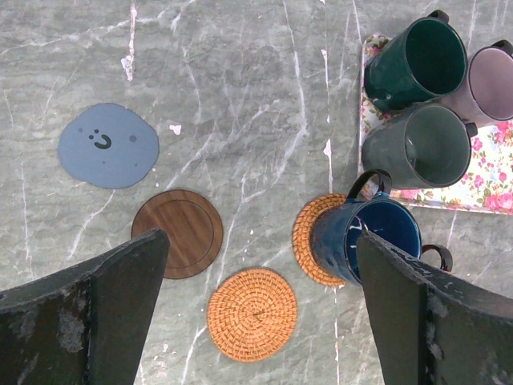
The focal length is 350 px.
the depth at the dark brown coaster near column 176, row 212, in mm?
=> Around 351 mm
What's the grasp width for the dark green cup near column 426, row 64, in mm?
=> Around 75 mm
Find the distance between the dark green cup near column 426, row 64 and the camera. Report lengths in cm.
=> Around 41.9 cm
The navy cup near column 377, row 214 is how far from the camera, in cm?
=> Around 36.8 cm
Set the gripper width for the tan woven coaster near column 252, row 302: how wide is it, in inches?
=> Around 3.9 in
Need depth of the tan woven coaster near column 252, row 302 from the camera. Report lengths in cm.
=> Around 37.1 cm
